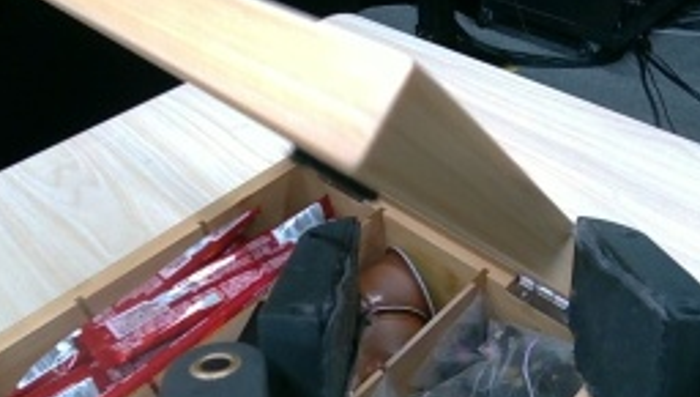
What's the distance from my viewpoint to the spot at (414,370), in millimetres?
258 mm
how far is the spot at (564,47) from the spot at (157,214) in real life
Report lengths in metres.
1.606 m
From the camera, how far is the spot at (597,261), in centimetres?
8.3 cm
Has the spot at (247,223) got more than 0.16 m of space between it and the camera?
Yes
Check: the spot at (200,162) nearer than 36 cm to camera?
No
